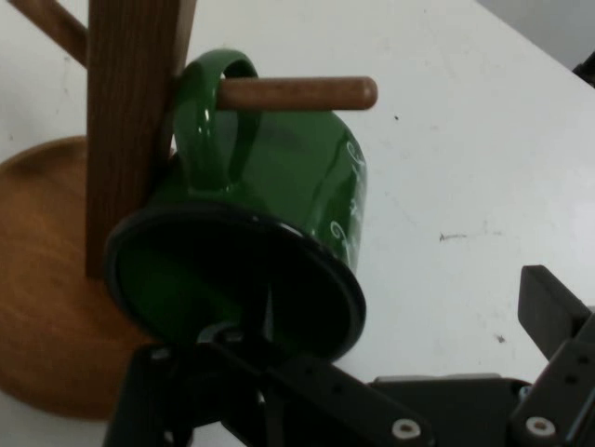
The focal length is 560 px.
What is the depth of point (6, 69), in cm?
32.5
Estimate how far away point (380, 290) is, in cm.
33.0
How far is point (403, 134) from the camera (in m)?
0.41
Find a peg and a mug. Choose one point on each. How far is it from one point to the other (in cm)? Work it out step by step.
Peg: at (297, 93), depth ≈ 15.8 cm
Mug: at (279, 185), depth ≈ 17.4 cm
Difference in the image plane ≈ 2.5 cm
Depth difference = 17.4 - 15.8 = 1.6 cm
Straight-line distance = √(difference in the image plane² + depth difference²) = √(2.5² + 1.6²) = 3.0 cm
